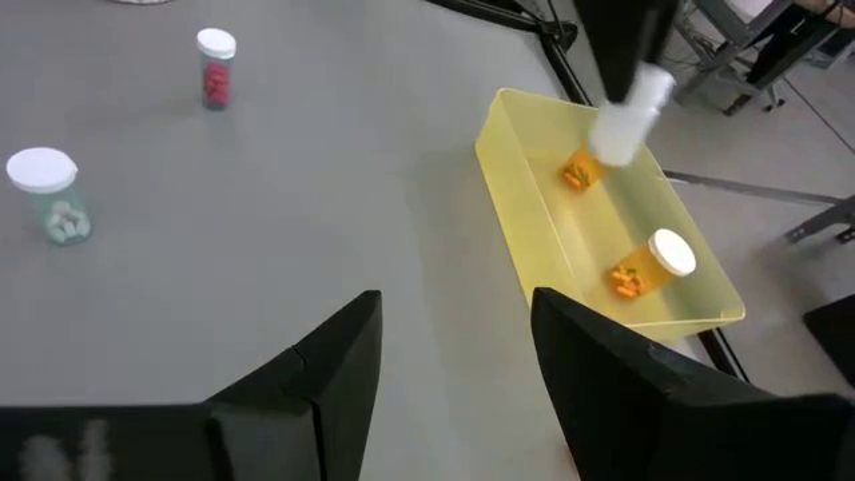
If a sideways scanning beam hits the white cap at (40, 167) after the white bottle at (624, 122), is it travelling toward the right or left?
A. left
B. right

A.

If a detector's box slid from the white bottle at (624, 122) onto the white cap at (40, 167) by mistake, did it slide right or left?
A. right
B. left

B.

